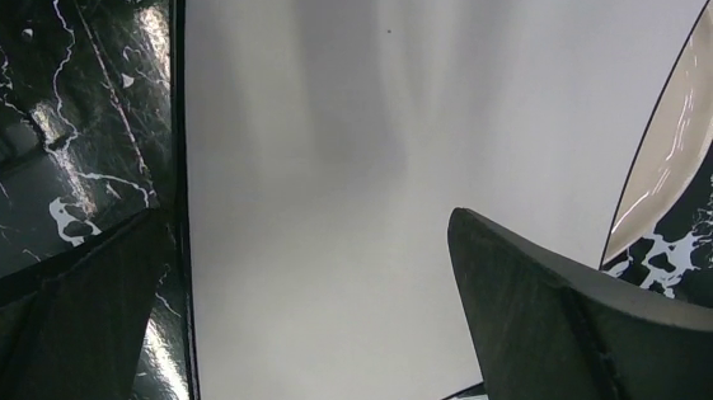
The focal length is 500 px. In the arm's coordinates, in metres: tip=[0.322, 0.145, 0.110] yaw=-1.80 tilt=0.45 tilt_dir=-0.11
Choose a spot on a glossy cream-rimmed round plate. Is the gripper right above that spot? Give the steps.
Glossy cream-rimmed round plate: pixel (675, 147)
Where the gripper would land: (320, 110)
Error right in the picture ≈ 0.175 m
Error up in the picture ≈ -0.018 m
Picture right, in the arm's axes = (cos(yaw), sin(yaw)) = (cos(-1.80), sin(-1.80)) = (-0.227, -0.974)
Picture up, in the arm's axes = (-sin(yaw), cos(yaw)) = (0.974, -0.227)
Move = error right × picture right + error up × picture up = 0.175 × (-0.227, -0.974) + (-0.018) × (0.974, -0.227) = (-0.057, -0.166) m
Target = tip + move = (0.322, 0.145) + (-0.057, -0.166) = (0.265, -0.021) m
Distance to move = √((-0.057)² + (-0.166)²) = 0.176 m
Lined up (within 0.02 m)? 0.176 ≥ 0.02, so no
